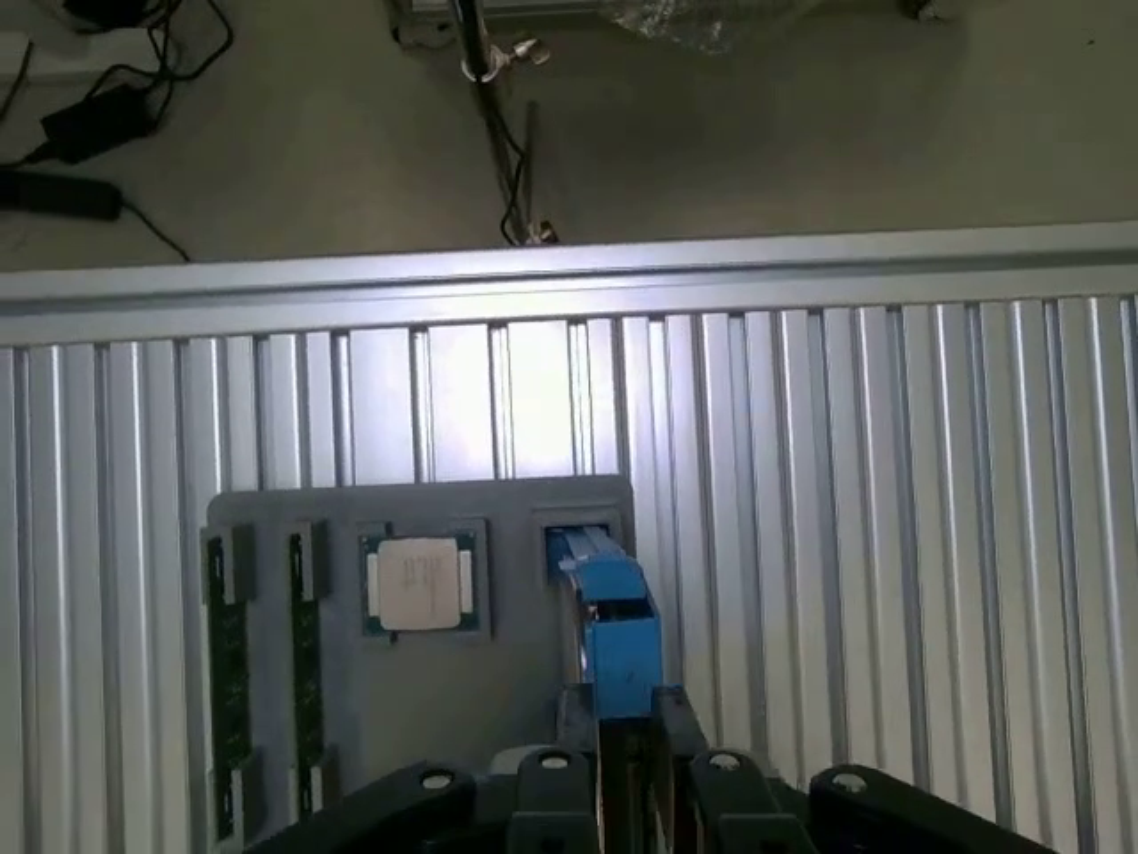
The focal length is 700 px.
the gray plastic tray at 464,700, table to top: 16 millimetres.
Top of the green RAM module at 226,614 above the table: 34 millimetres.
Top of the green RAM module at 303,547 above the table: 32 millimetres.
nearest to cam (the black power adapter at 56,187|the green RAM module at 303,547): The green RAM module.
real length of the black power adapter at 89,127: 177 millimetres.
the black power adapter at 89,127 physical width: 96 millimetres.
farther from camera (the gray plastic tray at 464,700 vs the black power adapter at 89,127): The black power adapter.
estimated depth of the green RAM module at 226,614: 319 millimetres.
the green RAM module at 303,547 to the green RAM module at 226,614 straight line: 50 millimetres.
